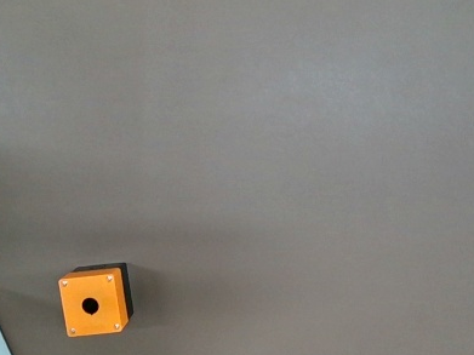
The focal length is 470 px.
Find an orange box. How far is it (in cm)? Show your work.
Pixel: (97, 303)
Opposite edges: (91, 265), (100, 334)
Apparent size = sqrt((100 - 91)**2 + (334 - 265)**2) = 70 px
Physical size ~ 9.1 cm
Depth = focal length * physical size / apparent size = 470 * 9.1 / 70 = 61.1 cm
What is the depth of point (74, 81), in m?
0.62
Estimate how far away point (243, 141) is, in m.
0.63
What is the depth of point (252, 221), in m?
0.65
